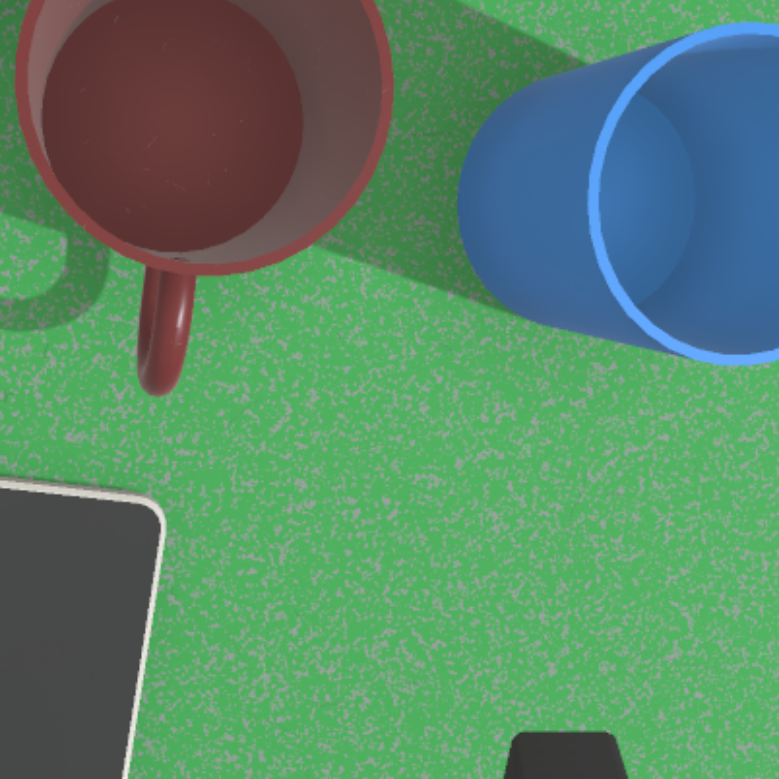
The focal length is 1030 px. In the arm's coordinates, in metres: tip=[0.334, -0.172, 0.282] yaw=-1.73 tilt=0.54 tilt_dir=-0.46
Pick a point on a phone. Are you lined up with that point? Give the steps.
Phone: pixel (28, 630)
Where the gripper would land: (117, 398)
Error right in the picture ≈ -0.032 m
Error up in the picture ≈ -0.075 m
Picture right, in the arm's axes = (cos(yaw), sin(yaw)) = (cos(-1.73), sin(-1.73)) = (-0.159, -0.987)
Picture up, in the arm's axes = (-sin(yaw), cos(yaw)) = (0.987, -0.159)
Move = error right × picture right + error up × picture up = -0.032 × (-0.159, -0.987) + (-0.075) × (0.987, -0.159) = (-0.069, 0.044) m
Target = tip + move = (0.334, -0.172) + (-0.069, 0.044) = (0.265, -0.128) m
Distance to move = √((-0.069)² + 0.044²) = 0.082 m
Lined up (within 0.02 m)? 0.082 ≥ 0.02, so no
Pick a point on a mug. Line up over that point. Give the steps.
Mug: pixel (202, 93)
Where the gripper would land: (117, 398)
Error right in the picture ≈ 0.030 m
Error up in the picture ≈ 0.099 m
Picture right, in the arm's axes = (cos(yaw), sin(yaw)) = (cos(-1.73), sin(-1.73)) = (-0.159, -0.987)
Picture up, in the arm's axes = (-sin(yaw), cos(yaw)) = (0.987, -0.159)
Move = error right × picture right + error up × picture up = 0.030 × (-0.159, -0.987) + 0.099 × (0.987, -0.159) = (0.093, -0.045) m
Target = tip + move = (0.334, -0.172) + (0.093, -0.045) = (0.427, -0.217) m
Distance to move = √(0.093² + (-0.045)²) = 0.103 m
Lined up to begin with (within 0.02 m)? 0.103 ≥ 0.02, so no
